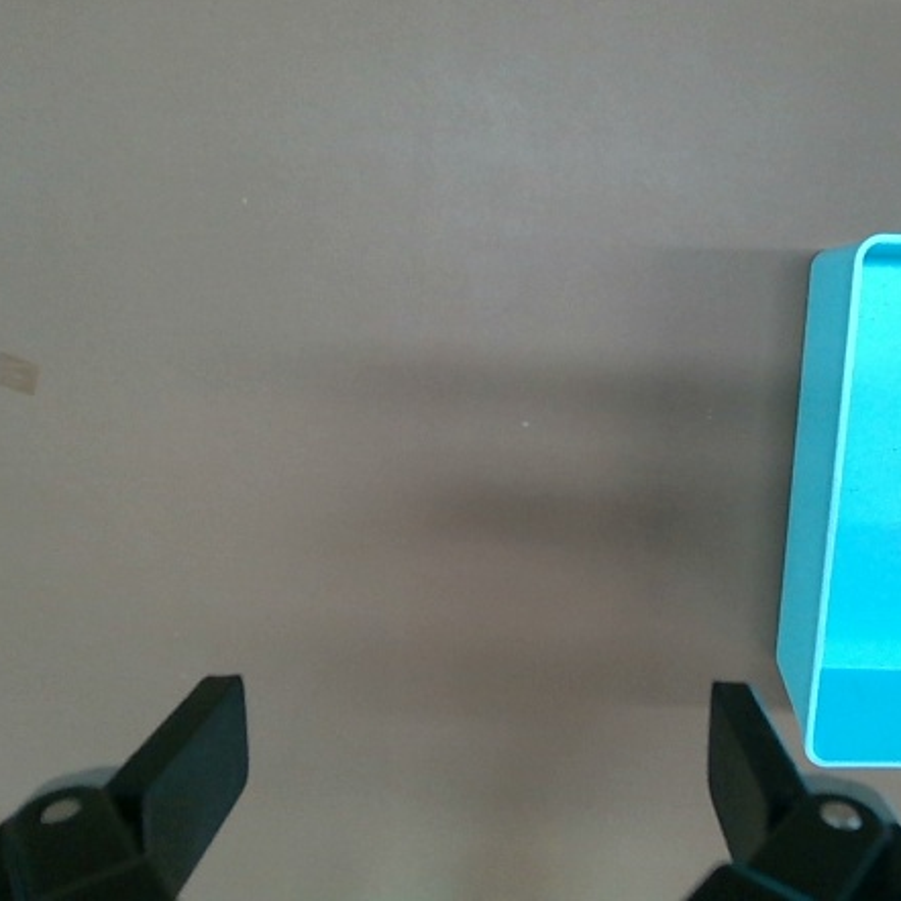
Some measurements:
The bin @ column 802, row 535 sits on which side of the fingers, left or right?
right
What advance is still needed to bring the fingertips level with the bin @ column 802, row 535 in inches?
13.5 inches
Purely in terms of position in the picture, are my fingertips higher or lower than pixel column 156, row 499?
lower
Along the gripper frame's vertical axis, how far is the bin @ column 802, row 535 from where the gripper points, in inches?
2.3 inches down
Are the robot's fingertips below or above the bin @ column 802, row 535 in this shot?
below
